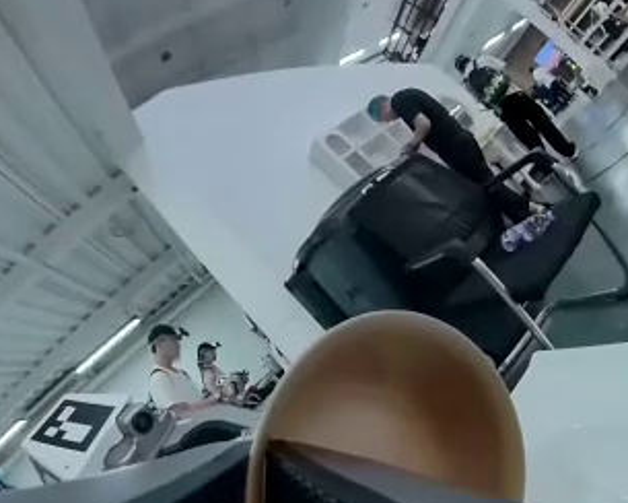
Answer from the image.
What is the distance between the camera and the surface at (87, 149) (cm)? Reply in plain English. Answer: The camera is separated from the surface at (87, 149) by 188 cm.
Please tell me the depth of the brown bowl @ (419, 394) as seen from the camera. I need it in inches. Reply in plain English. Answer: From the viewpoint of this photo, the brown bowl @ (419, 394) is 5 in away.
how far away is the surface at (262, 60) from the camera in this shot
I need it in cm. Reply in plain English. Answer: The surface at (262, 60) lies at roughly 661 cm from the camera.
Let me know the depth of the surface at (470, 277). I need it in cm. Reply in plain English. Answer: Seen from the camera, the surface at (470, 277) lies at a depth of 114 cm.
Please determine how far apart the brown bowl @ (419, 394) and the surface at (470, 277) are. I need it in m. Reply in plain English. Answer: The 3D distance between the brown bowl @ (419, 394) and the surface at (470, 277) comes to 1.14 m.
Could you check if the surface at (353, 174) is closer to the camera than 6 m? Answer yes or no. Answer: yes
